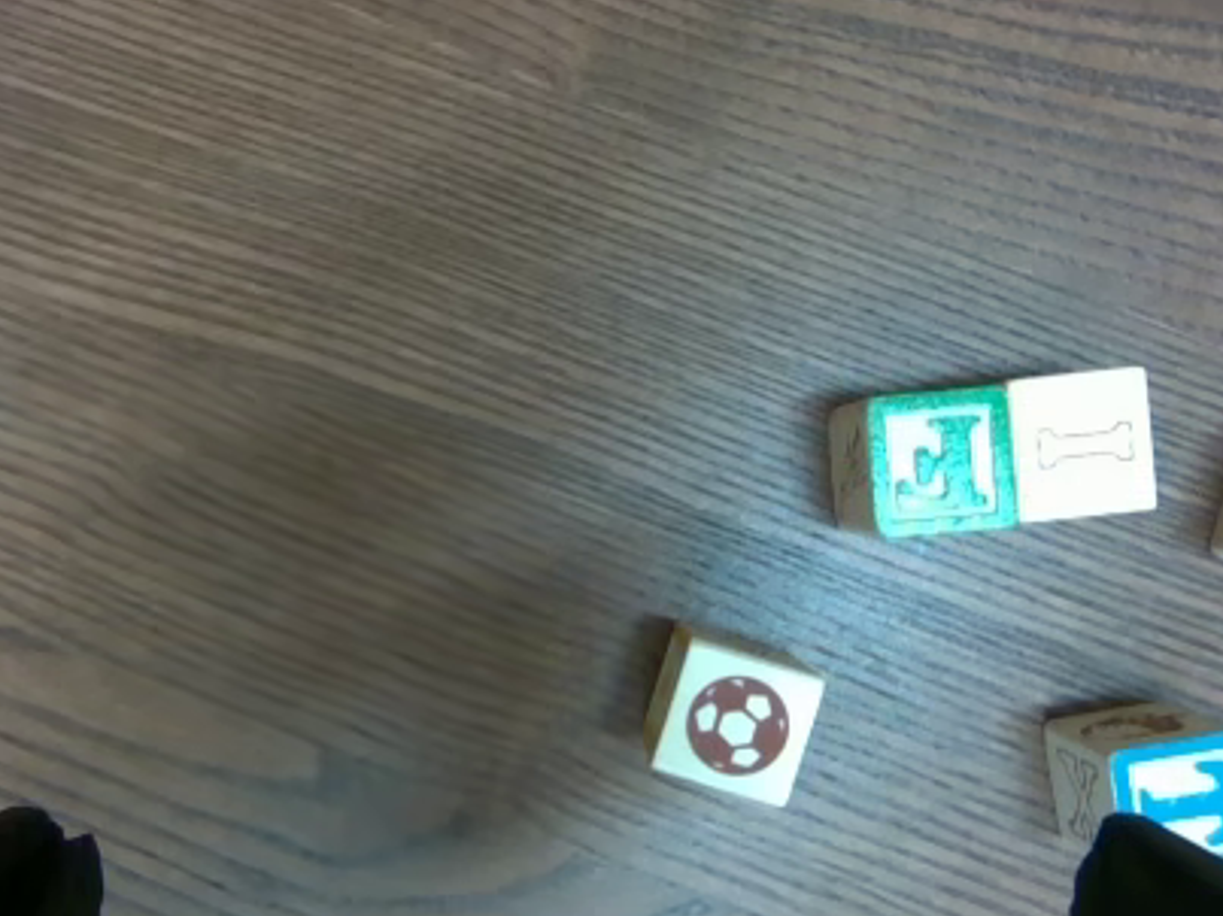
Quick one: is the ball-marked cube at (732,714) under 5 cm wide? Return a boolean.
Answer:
true
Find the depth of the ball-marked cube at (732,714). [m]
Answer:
approx. 0.211 m
